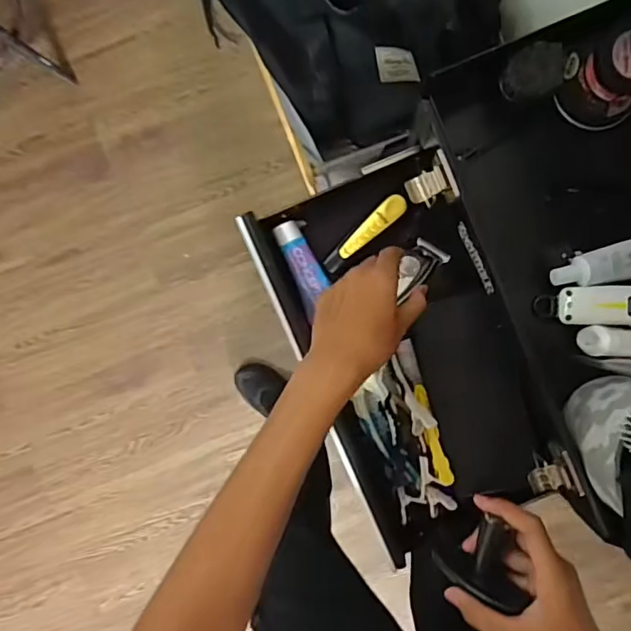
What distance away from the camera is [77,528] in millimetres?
1558

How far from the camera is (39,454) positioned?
1545 mm

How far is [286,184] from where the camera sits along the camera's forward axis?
1.412 m

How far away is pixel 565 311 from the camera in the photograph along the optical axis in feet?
1.499

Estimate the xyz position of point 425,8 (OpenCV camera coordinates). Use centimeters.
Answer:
(15.3, -41.6, 68.5)

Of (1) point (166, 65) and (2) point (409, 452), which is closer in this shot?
(2) point (409, 452)

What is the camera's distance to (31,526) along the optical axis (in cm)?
156.0

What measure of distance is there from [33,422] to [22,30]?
1.042 m

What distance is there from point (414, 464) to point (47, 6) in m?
1.569

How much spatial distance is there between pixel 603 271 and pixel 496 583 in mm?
296

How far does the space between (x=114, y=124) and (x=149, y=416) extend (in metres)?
0.779

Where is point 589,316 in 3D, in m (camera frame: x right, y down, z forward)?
(0.259, 0.001, 0.450)

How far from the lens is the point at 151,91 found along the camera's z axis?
4.587 ft

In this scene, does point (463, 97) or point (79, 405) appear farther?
point (79, 405)

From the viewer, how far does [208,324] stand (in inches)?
57.88

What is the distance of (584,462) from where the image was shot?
0.421 m

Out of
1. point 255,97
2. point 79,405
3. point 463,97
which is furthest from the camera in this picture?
point 79,405

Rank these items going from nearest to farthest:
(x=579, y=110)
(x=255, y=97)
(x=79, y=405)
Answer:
(x=579, y=110), (x=255, y=97), (x=79, y=405)

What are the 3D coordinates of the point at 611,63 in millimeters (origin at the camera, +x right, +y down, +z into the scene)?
(257, -218, 416)

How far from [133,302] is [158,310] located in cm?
6.8

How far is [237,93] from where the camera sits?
53.25 inches

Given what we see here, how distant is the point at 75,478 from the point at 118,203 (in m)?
0.747

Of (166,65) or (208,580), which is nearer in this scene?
(208,580)
